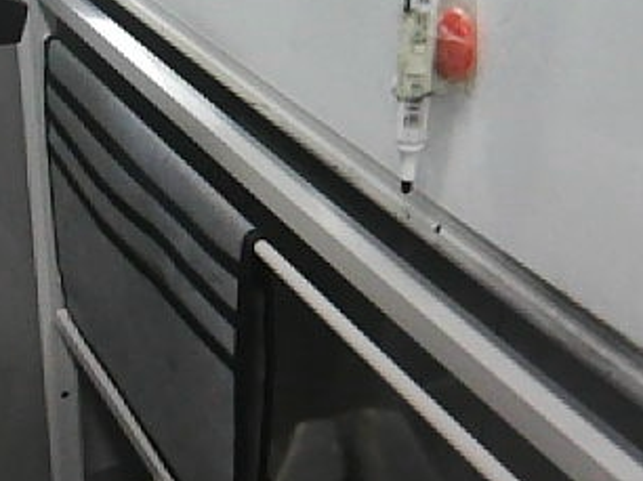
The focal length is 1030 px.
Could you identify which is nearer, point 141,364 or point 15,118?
point 141,364

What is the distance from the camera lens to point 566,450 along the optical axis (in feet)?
1.345

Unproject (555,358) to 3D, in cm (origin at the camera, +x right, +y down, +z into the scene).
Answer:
(9.4, 4.7, 41.1)

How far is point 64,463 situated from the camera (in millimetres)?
1293

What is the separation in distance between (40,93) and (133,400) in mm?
316

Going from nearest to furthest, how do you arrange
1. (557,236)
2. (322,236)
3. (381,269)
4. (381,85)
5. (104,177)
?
1. (557,236)
2. (381,85)
3. (381,269)
4. (322,236)
5. (104,177)

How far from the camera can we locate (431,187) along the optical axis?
45.8cm

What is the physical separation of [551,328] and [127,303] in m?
0.544

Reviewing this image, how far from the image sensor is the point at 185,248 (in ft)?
2.399

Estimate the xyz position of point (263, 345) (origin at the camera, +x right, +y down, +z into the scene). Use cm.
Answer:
(-3.8, 7.0, 68.9)

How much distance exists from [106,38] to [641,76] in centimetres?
53.1

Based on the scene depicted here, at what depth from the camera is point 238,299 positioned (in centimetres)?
67.1

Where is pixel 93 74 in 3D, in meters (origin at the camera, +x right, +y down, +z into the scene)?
(-0.189, -0.138, 0.858)

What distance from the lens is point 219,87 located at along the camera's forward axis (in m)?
0.646

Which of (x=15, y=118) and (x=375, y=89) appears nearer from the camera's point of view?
(x=375, y=89)

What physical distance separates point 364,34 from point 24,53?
604mm

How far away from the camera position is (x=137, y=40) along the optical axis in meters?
0.765

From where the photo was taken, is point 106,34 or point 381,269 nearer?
point 381,269

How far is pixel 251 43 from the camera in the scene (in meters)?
0.588

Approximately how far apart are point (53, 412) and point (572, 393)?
0.942 meters

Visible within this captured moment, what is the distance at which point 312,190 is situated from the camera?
0.571 m

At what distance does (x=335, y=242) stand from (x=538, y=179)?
0.166m

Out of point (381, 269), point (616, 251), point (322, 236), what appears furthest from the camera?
point (322, 236)
